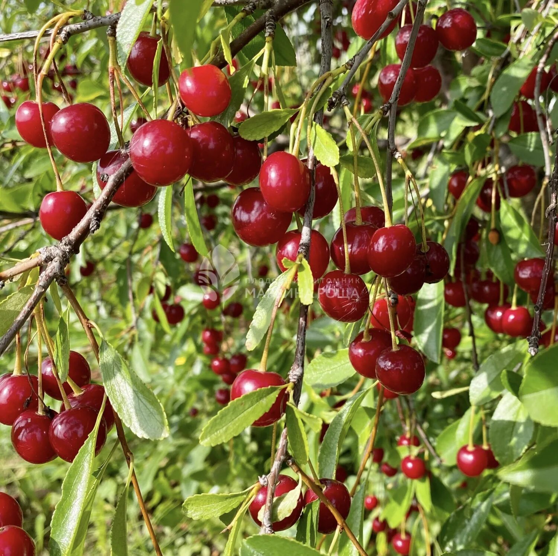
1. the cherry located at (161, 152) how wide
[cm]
1.7 centimetres
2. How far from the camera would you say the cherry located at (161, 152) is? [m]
0.206 metres
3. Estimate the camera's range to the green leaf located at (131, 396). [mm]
208 millimetres
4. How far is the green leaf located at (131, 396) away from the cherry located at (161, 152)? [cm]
6.3 centimetres
